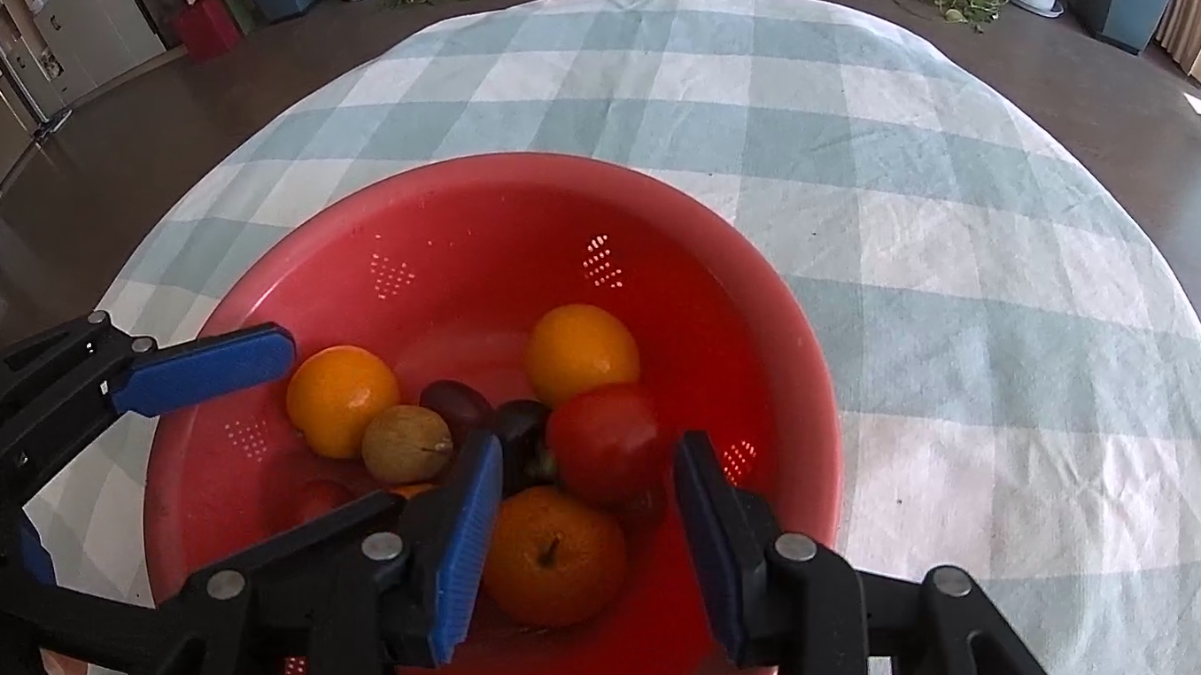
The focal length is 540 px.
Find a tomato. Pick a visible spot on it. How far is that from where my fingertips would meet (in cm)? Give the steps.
Where the fingertips would meet: at (589, 457), depth ≈ 12.9 cm
Tomato: at (608, 445), depth ≈ 13.4 cm
Forward = object depth − fingertip depth = 13.4 − 12.9 = 0.5 cm
Right of the fingertips ≈ 0.5 cm
Down from the fingertips ≈ -0.2 cm
Distance = √(forward² + right² + down²) = √(0.5² + 0.5² + (-0.2)²) = 0.7 cm
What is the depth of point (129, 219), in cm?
137.9
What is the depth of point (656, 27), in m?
0.320
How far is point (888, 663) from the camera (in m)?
0.115
